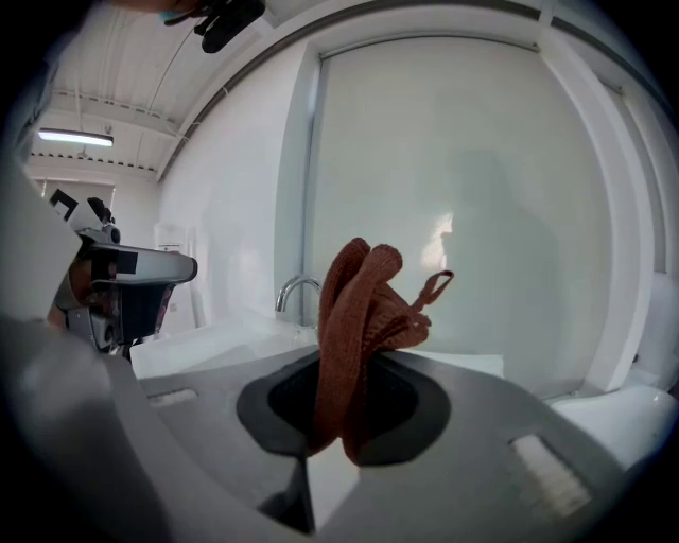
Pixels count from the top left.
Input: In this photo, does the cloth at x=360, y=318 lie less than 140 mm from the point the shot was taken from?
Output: Yes.
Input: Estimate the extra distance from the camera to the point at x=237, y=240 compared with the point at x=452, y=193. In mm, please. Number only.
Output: 253
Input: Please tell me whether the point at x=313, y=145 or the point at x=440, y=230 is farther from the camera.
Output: point at x=313, y=145
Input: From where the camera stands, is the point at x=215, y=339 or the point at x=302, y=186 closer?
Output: point at x=215, y=339
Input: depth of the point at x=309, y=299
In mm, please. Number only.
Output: 736
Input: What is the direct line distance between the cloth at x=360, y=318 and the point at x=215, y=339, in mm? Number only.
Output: 684
